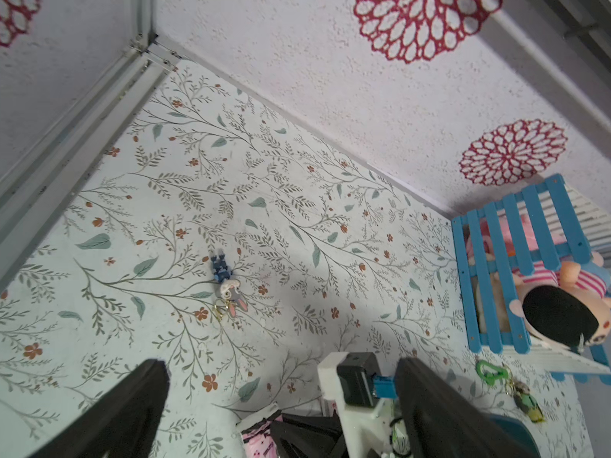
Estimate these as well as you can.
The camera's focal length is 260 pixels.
Estimate the camera's range to the spot at (129, 267). I need it in centimetres. Reply in plain English. Approximately 29.7 cm.
Estimate the camera's range to the spot at (125, 275). I need it in centimetres. Reply in plain English. Approximately 29.2 cm.
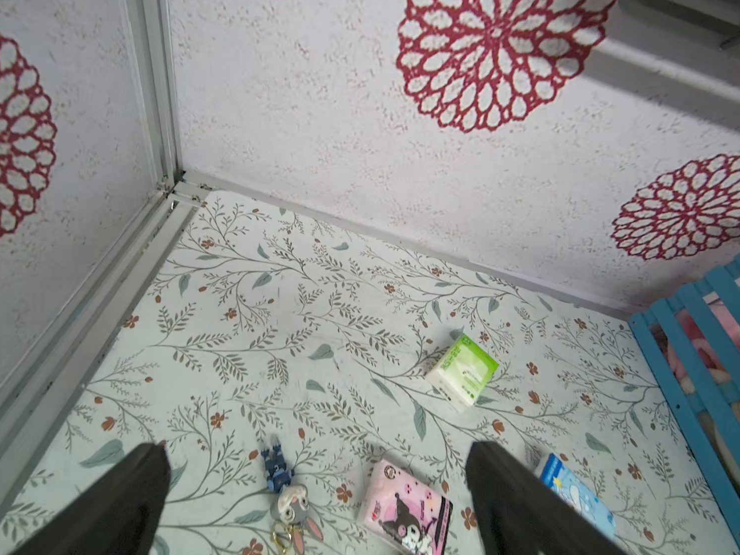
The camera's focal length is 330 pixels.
Estimate the camera's range to the spot at (345, 545). I need it in centimetres. Reply in plain English. Approximately 30.1 cm.
Estimate the camera's range to the spot at (64, 332). I need it in centimetres. Reply in plain English. Approximately 32.2 cm.
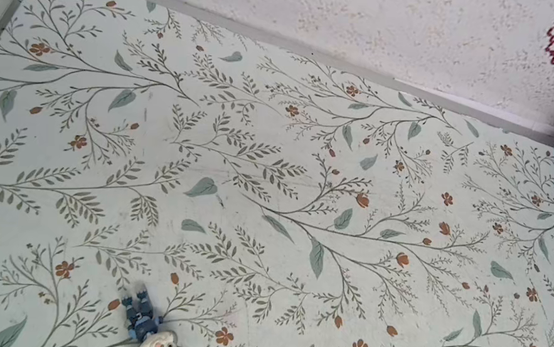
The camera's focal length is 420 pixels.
Estimate the camera's range to the spot at (322, 338). I need it in centimetres. Reply in plain English. Approximately 38.3 cm.
Estimate the camera's range to the spot at (465, 220). I need it in centimetres. Reply in plain English. Approximately 48.8 cm.
